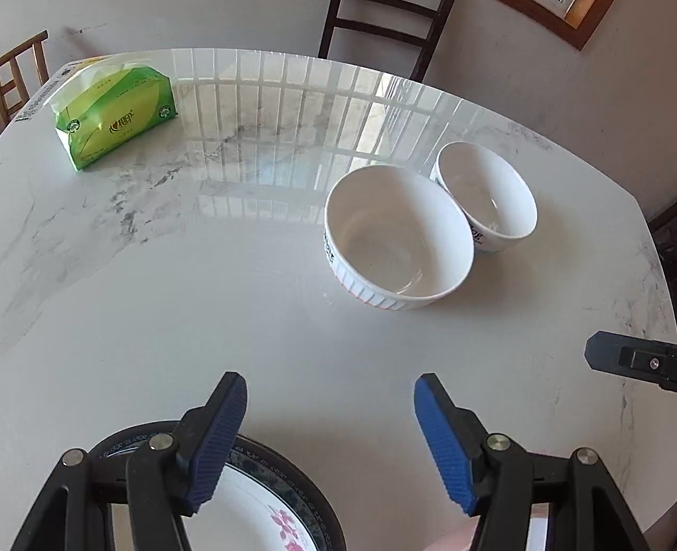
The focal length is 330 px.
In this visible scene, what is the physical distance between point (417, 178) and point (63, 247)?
0.324 m

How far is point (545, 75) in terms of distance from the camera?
821 millimetres

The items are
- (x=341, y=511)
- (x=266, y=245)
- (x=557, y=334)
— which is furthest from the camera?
(x=557, y=334)

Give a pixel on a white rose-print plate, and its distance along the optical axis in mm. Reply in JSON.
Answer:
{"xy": [250, 548], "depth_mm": 150}

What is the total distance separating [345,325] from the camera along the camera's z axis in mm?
247

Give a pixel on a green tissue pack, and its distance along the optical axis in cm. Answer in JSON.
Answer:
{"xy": [115, 115], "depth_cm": 24.2}

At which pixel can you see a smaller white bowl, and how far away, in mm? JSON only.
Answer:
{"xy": [487, 196], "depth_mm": 324}

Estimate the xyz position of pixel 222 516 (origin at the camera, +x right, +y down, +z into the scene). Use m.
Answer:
(-0.073, 0.153, 0.155)

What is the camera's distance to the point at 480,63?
84.2 centimetres

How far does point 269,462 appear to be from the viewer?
16.8cm

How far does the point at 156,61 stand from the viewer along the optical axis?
0.359 m

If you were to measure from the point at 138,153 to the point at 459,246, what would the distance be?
1.071ft

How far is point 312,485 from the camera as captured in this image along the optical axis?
170 millimetres

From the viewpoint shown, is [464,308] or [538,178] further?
[538,178]

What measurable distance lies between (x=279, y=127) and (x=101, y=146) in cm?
19.8

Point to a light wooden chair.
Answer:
(7, 78)

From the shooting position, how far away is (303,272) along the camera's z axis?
0.852 feet

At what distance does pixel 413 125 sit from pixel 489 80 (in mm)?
836

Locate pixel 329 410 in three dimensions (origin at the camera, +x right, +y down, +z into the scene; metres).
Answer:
(-0.006, 0.096, 0.217)

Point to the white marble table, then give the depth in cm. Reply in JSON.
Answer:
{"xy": [176, 294], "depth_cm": 22.9}

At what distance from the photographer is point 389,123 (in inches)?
14.61

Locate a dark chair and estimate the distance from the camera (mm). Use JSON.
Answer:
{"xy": [382, 14], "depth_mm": 727}

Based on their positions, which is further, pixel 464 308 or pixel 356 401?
pixel 464 308
